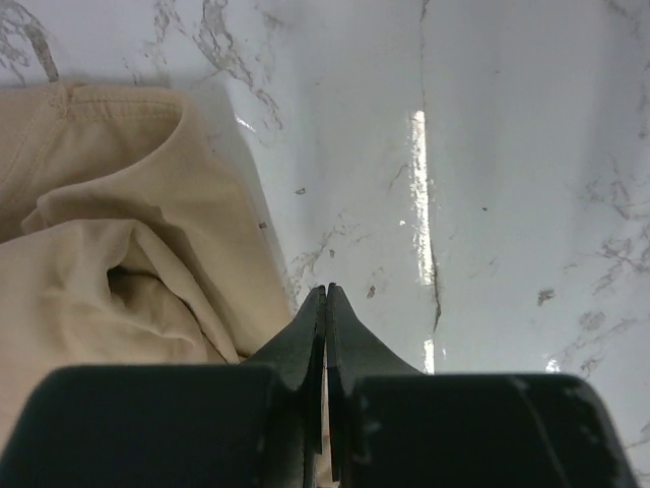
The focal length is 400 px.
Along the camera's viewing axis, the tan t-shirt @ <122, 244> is 0.138 meters out.
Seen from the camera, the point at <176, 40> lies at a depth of 0.140 meters.
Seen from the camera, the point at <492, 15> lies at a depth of 0.138 meters.
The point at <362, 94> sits 0.149 meters from the camera.
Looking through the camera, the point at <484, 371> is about 0.214 meters away.
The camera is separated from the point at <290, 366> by 0.077 meters.
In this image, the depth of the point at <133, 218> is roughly 0.145 meters.
